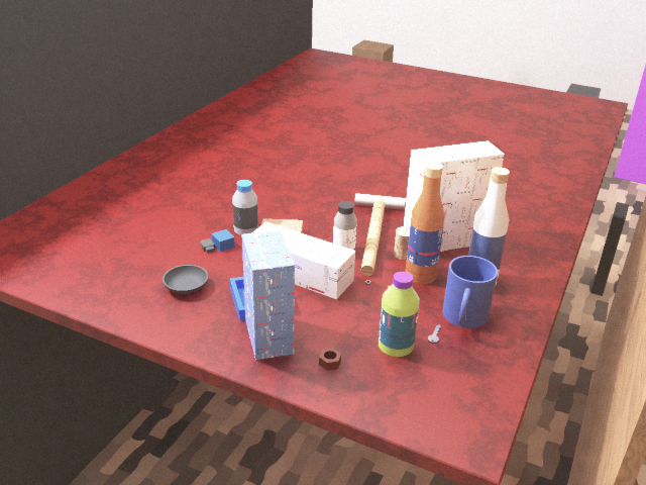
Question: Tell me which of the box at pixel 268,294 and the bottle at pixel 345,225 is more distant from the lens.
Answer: the bottle

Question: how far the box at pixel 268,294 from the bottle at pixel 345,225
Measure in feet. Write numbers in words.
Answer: one foot

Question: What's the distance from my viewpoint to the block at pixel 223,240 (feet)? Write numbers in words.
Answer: four feet

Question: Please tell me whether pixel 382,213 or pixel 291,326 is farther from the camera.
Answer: pixel 382,213

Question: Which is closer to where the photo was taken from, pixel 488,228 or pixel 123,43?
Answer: pixel 488,228

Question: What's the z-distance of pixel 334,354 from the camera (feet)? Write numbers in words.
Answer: four feet

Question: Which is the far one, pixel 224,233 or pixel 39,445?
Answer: pixel 39,445

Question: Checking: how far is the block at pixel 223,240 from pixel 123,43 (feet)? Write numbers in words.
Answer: two feet

